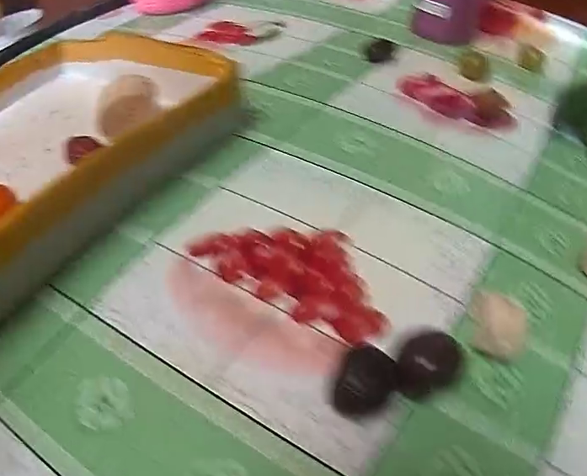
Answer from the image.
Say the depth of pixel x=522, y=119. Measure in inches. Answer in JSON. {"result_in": 13.6}
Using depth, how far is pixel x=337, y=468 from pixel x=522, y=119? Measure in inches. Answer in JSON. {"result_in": 11.5}
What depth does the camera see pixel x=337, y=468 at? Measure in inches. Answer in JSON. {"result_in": 6.4}
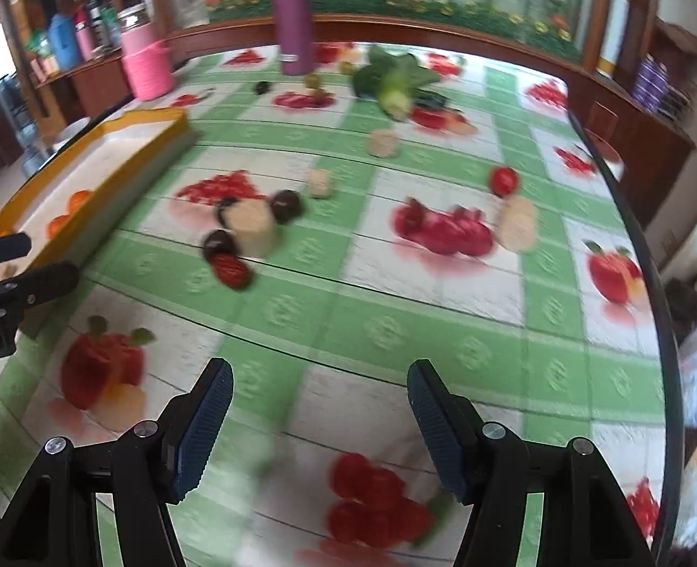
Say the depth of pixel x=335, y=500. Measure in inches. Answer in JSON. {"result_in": 5.7}
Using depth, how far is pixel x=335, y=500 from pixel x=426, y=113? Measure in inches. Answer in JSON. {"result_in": 16.5}
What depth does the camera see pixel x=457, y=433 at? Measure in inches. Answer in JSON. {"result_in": 3.0}
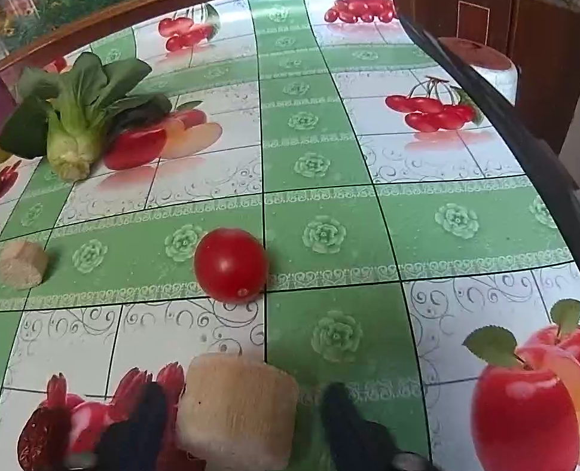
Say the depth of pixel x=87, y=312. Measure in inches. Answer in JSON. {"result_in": 6.1}
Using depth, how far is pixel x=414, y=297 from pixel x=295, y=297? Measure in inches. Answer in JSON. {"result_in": 2.0}
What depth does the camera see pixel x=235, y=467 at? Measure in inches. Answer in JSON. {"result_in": 4.1}
